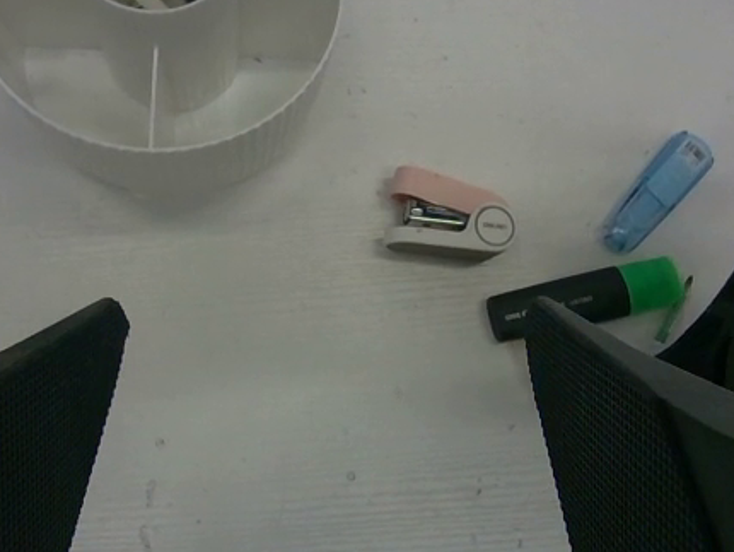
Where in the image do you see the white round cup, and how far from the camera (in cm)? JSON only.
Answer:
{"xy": [156, 5], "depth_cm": 24.5}

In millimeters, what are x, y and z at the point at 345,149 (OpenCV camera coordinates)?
(-11, -68, 354)

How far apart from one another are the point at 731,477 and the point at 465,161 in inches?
11.89

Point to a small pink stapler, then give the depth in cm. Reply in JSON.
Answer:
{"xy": [451, 216], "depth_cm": 33.5}

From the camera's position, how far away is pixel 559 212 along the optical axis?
0.37m

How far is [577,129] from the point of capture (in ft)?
1.25

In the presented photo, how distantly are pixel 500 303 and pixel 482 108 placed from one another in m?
0.11

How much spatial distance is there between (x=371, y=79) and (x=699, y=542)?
1.036 feet

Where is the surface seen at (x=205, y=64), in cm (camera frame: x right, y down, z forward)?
(-6.8, -8.9, 27.4)

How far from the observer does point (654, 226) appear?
14.68 inches

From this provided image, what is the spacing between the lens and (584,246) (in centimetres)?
37.0

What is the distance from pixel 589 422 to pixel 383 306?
23.3 centimetres

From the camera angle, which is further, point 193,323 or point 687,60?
point 687,60

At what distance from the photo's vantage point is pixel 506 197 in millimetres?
366

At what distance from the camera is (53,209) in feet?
1.06

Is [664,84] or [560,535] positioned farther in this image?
[664,84]

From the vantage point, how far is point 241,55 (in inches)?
12.15

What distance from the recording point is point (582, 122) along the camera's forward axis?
0.38 m
